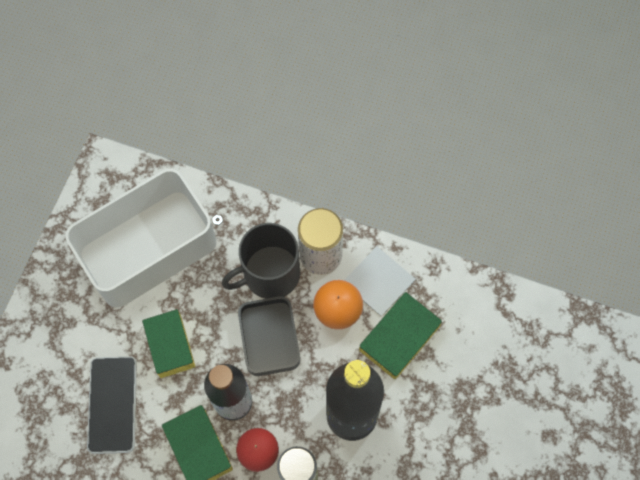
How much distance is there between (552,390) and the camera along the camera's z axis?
1500 mm

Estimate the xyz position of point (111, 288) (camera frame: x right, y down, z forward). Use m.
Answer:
(-0.301, 0.070, 1.466)

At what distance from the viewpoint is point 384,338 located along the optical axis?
1.498 metres

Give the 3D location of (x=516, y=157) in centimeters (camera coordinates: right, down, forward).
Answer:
(48.7, -20.4, 251.2)

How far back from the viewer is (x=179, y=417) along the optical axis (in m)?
1.453

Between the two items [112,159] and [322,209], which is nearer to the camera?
[322,209]

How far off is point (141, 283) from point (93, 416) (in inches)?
8.12

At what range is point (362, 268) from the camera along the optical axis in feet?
5.119

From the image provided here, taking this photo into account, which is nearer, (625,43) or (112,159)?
(112,159)

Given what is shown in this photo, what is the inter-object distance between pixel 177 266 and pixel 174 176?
0.450ft

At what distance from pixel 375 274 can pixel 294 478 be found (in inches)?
14.36

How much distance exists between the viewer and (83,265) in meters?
1.478

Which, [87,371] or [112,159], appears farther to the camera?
[112,159]

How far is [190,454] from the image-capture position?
1.435 meters

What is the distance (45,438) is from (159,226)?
0.361m

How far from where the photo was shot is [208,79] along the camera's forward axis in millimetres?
2591

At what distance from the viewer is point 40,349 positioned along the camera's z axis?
1.528 metres
